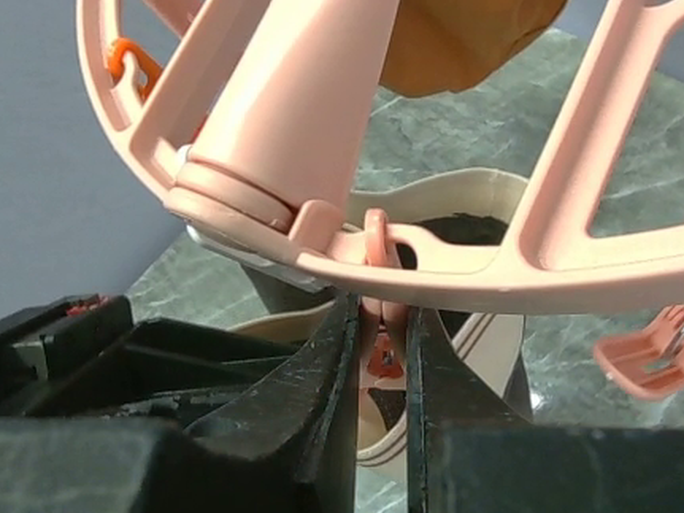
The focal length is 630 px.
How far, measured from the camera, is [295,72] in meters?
0.119

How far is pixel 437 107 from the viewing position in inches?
24.25

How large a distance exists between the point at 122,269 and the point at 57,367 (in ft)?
1.832

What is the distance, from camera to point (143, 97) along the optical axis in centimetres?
17.2

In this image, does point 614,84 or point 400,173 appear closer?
point 614,84

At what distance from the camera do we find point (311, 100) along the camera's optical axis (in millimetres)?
121

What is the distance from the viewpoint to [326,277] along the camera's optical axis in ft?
0.394

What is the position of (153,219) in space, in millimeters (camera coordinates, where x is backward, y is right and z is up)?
(-679, -197, 39)

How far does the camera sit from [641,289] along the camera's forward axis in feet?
0.328

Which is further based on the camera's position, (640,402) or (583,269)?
(640,402)

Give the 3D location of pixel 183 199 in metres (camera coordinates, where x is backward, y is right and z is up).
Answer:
(-0.120, -0.029, 0.011)

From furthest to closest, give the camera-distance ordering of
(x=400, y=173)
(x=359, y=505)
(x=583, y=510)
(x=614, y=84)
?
(x=400, y=173), (x=614, y=84), (x=359, y=505), (x=583, y=510)

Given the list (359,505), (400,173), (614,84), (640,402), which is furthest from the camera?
(400,173)

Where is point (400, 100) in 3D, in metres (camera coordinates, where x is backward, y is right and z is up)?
(-0.641, 0.061, 0.162)

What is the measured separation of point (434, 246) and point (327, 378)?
3.7 centimetres

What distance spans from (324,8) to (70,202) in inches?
21.84

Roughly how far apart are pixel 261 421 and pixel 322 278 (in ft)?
0.152

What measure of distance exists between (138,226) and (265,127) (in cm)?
58.9

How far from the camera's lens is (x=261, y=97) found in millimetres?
119

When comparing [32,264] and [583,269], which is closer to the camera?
[583,269]

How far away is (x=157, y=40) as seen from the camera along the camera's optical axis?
1.919ft

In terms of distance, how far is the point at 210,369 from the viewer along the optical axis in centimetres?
18.2
